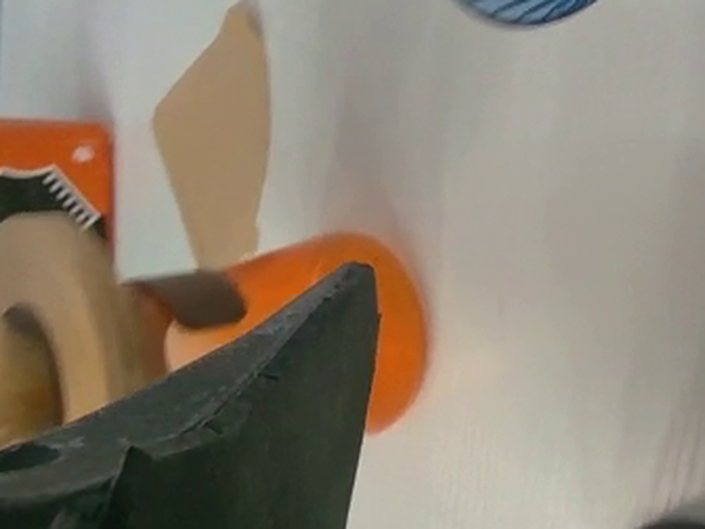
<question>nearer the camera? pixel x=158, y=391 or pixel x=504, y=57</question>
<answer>Pixel x=158, y=391.</answer>
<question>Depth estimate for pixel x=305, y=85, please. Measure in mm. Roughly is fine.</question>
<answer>About 441 millimeters.</answer>
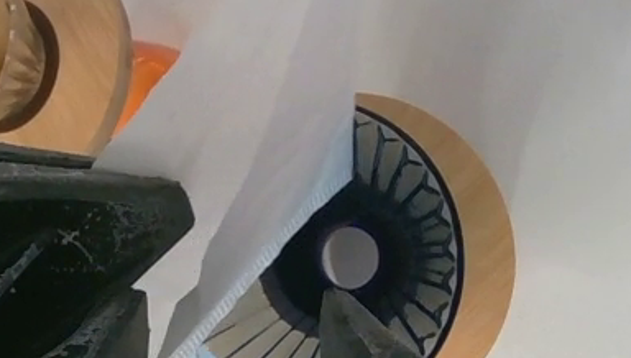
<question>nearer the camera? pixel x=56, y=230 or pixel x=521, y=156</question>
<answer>Pixel x=56, y=230.</answer>
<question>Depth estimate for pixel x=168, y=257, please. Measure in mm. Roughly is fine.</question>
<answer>About 154 millimeters.</answer>
